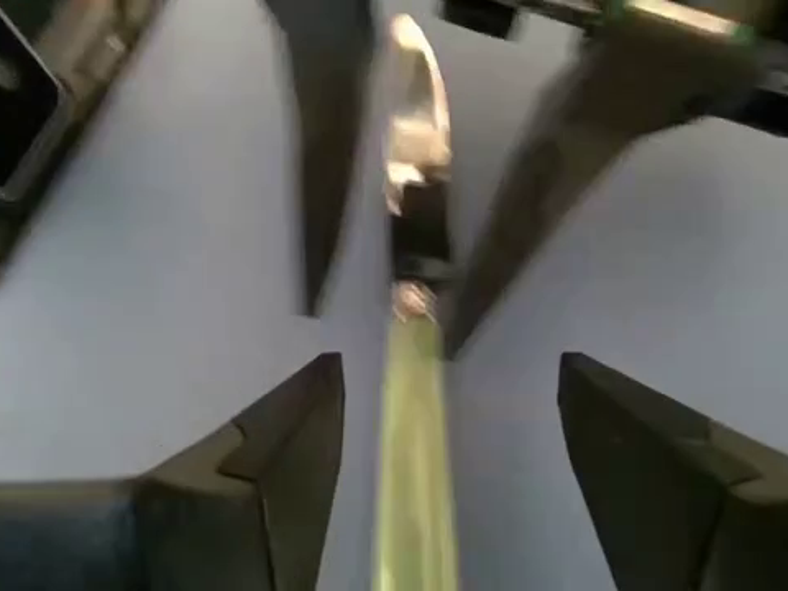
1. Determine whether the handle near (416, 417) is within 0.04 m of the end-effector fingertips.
Yep.
